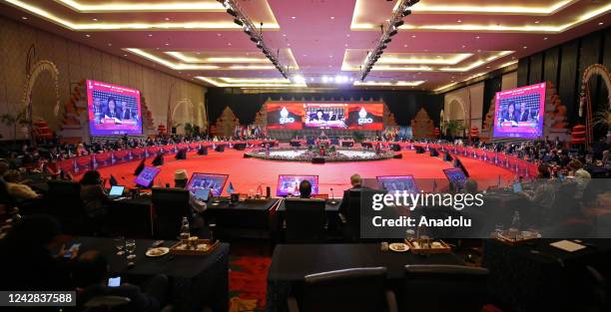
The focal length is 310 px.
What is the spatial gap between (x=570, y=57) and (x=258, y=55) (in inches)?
492

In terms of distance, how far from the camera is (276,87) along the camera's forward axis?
2633 centimetres

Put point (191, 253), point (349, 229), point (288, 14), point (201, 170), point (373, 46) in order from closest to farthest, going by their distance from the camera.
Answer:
point (191, 253), point (349, 229), point (288, 14), point (201, 170), point (373, 46)

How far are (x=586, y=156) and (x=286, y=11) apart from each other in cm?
871

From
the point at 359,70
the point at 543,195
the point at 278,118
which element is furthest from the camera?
the point at 278,118

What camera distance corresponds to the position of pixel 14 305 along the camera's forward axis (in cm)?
165

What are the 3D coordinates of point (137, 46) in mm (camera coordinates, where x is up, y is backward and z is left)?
(4380, -12531, 6709)

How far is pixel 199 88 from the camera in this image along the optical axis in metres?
25.7

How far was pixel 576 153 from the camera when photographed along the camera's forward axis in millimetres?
8836

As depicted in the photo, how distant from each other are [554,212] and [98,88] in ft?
51.7

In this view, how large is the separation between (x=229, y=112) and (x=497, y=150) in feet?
68.8

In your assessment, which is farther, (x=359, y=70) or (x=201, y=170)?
(x=359, y=70)

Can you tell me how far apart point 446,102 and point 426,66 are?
35.3 ft

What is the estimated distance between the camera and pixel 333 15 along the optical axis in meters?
8.67

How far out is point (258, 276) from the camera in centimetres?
334

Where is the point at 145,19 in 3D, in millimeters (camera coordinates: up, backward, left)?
(4101, -9422, 4805)

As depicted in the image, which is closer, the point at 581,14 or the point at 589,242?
the point at 589,242

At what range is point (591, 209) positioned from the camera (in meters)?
4.75

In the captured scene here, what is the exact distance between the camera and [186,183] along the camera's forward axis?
13.5 ft

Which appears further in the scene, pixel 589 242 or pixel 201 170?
pixel 201 170

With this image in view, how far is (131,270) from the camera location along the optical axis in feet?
6.93

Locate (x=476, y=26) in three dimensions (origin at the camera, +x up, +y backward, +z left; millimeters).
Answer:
(4143, -10031, -5466)

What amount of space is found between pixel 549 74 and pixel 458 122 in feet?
37.8
